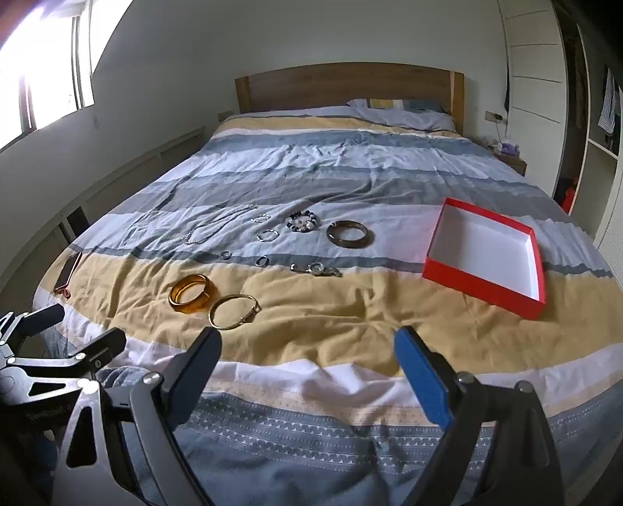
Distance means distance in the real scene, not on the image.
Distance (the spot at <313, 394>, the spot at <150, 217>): 636 mm.
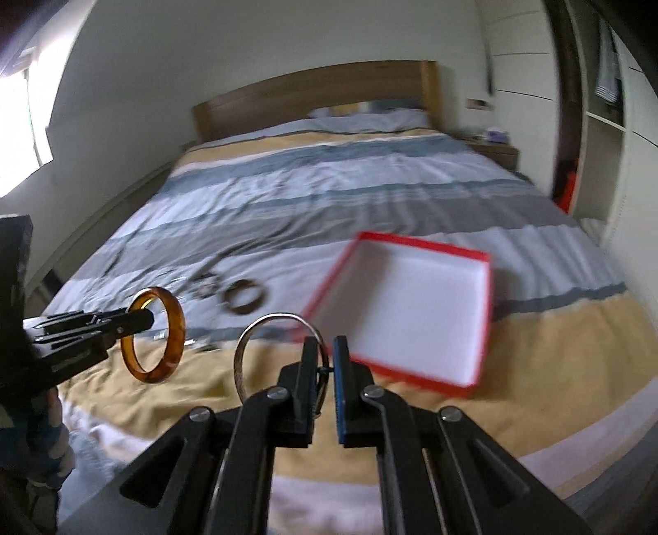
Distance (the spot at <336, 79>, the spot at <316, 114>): 304 mm.
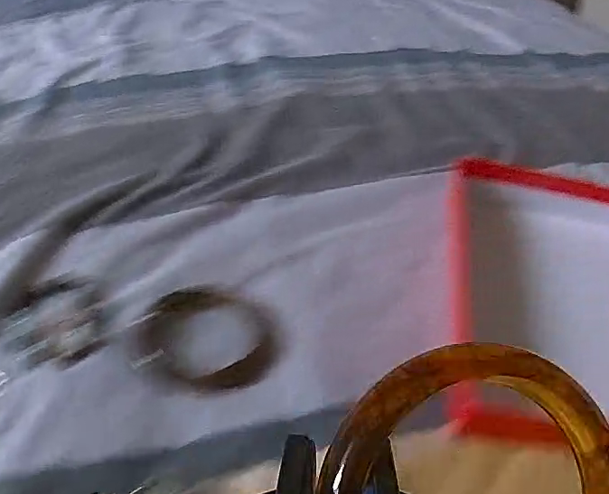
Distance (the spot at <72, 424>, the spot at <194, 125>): 305 mm.
